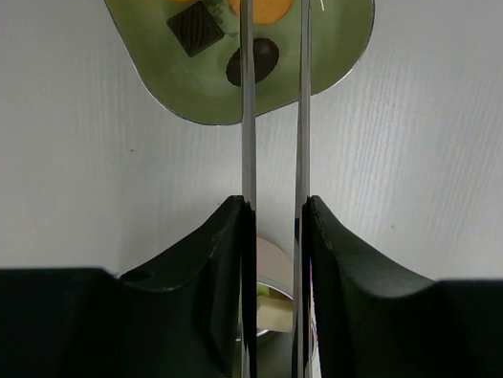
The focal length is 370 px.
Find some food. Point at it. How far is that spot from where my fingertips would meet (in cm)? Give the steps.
Where the fingertips would meet: at (274, 205), depth ≈ 14.9 cm
Food: at (195, 28), depth ≈ 23.2 cm
Ahead = object depth - fingertip depth = 23.2 - 14.9 = 8.3 cm
Right of the fingertips ≈ -4.8 cm
Down from the fingertips ≈ -9.9 cm
Total distance = sqrt(ahead^2 + right^2 + down^2) = sqrt(8.3^2 + (-4.8)^2 + (-9.9)^2) = 13.8 cm
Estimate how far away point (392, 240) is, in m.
0.308
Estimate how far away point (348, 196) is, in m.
0.291
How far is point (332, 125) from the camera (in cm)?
27.2
